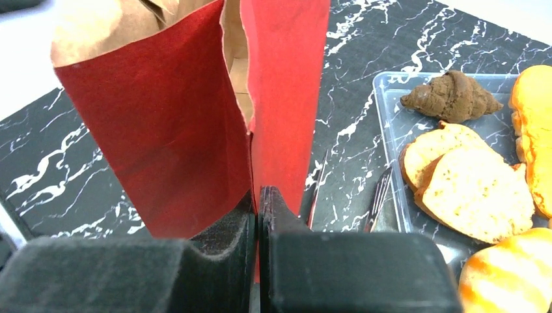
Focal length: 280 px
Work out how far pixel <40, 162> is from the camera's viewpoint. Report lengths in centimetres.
35.7 cm.
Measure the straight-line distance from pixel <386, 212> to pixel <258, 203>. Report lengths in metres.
0.241 m.
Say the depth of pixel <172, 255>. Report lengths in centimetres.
3.5 cm.
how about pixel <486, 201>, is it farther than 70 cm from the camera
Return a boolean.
False
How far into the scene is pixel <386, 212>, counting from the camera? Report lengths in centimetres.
31.9 cm.
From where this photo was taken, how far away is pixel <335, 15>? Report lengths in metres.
0.501 m.
